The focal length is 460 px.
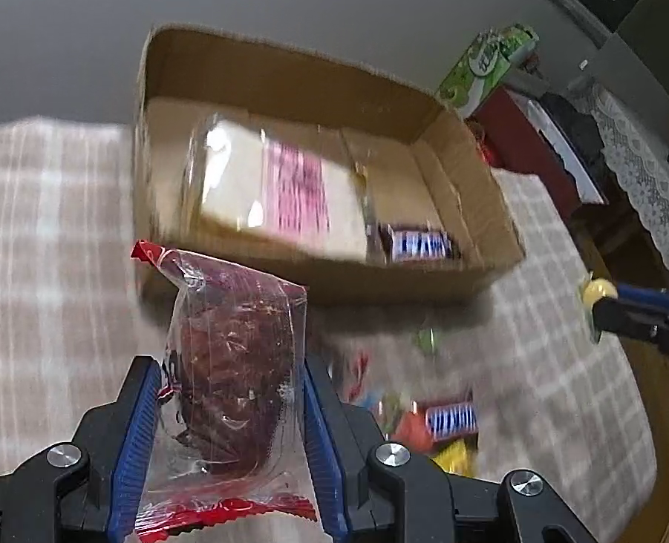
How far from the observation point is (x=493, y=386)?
319 mm

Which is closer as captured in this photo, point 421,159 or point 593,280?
point 593,280

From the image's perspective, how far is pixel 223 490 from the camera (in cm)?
10.8

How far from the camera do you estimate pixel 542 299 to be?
16.24 inches

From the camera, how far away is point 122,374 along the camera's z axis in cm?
19.4

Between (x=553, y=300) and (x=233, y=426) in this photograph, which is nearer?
(x=233, y=426)

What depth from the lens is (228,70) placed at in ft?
0.944

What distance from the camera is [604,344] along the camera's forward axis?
43.7 centimetres

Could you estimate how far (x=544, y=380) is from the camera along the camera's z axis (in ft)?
1.164

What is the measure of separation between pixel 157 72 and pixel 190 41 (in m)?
0.031

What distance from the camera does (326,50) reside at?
773mm

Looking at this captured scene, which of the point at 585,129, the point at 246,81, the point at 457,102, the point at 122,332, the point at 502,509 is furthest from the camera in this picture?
the point at 585,129

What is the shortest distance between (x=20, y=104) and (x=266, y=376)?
75.3 cm

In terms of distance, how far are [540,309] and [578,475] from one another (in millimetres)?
157

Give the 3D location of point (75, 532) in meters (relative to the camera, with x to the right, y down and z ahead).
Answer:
(-0.039, 0.044, 0.057)

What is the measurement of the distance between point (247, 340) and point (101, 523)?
6.1cm

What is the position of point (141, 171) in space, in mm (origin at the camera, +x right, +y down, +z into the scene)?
(-89, -47, 196)

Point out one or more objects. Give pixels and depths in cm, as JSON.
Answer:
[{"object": "chocolate bar", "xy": [451, 418], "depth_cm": 25.7}, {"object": "open cardboard box", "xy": [311, 273], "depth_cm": 22.3}]
